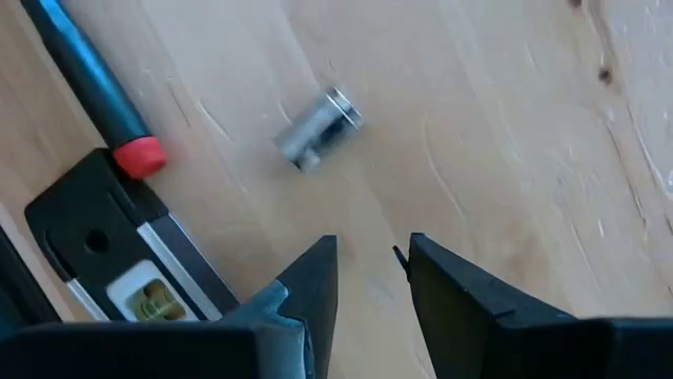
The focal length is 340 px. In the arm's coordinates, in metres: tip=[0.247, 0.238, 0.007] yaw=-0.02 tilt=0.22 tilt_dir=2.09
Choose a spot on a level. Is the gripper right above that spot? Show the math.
Level: pixel (115, 247)
Spot straight below the gripper: (377, 234)
Gap right in the image ≈ -0.091 m
Gap up in the image ≈ -0.002 m
Image right, in the arm's axes = (cos(yaw), sin(yaw)) = (cos(-0.02), sin(-0.02)) = (1.000, -0.020)
Image up, in the arm's axes = (-sin(yaw), cos(yaw)) = (0.020, 1.000)
Move = gap right · image right + gap up · image up = -0.091 · (1.000, -0.020) + (-0.002) · (0.020, 1.000) = (-0.091, 0.000) m
Goal = tip + move = (0.247, 0.238) + (-0.091, 0.000) = (0.156, 0.238) m
Length of the move = √((-0.091)² + 0.000²) = 0.091 m
Lined up (within 0.02 m)? 0.091 ≥ 0.02, so no
